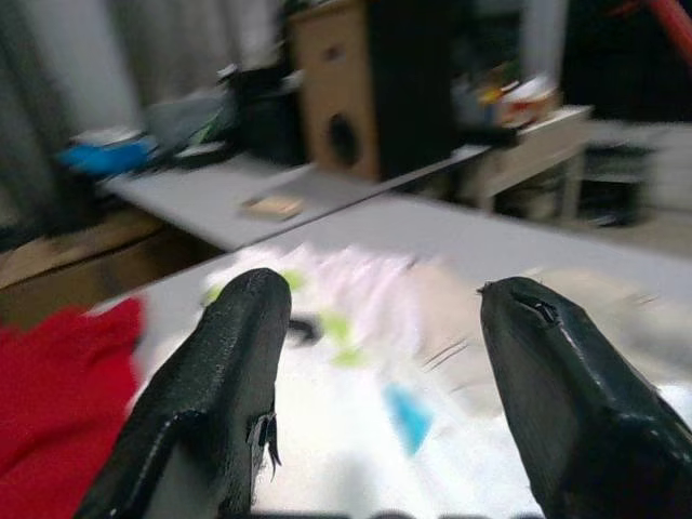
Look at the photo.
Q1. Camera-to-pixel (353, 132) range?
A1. 918 millimeters

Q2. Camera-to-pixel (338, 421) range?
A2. 252 millimeters

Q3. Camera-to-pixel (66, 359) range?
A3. 382 millimeters

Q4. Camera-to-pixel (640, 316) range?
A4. 365 millimeters

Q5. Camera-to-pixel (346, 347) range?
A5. 366 millimeters

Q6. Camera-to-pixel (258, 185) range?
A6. 958 millimeters

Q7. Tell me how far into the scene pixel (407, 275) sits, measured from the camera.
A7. 472 millimeters

